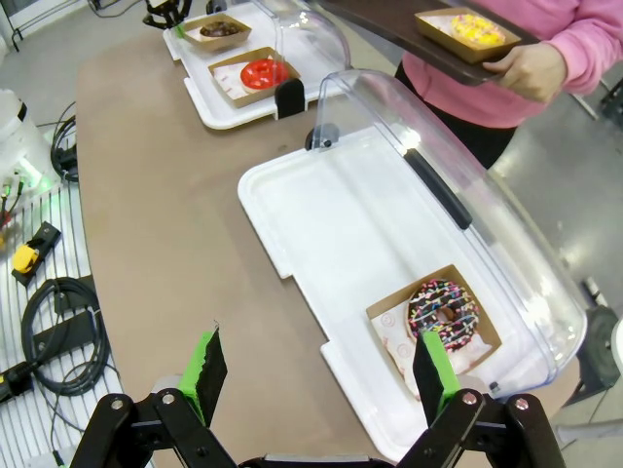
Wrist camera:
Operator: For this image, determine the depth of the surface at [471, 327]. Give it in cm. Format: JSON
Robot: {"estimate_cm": 40.1}
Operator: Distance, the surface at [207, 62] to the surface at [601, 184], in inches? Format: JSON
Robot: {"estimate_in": 99.3}
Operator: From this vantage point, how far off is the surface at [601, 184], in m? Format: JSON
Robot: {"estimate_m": 1.841}
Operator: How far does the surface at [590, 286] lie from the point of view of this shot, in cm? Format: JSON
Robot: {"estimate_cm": 147.4}
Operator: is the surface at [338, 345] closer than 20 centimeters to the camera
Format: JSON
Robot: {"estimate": false}
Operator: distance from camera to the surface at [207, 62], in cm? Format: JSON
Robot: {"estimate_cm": 67.4}
